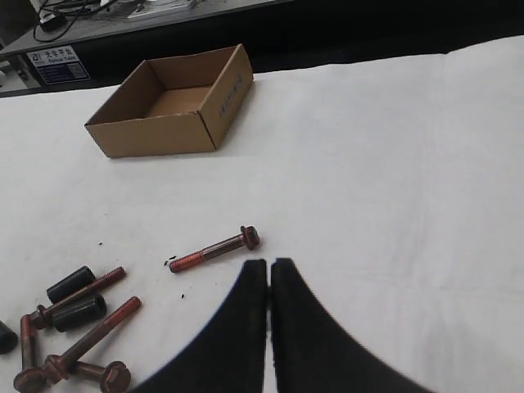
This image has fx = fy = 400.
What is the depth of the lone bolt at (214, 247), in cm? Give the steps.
Physical size ≈ 7.8 cm
Opposite edges: (169, 262), (257, 234)
Apparent size = √((257 - 169)² + (262 - 234)²) = 92 px
Distance = focal length · physical size / apparent size = 400 · 7.8 / 92 = 33.9 cm
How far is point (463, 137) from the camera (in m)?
0.349
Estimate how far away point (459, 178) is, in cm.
31.5
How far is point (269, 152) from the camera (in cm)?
40.8
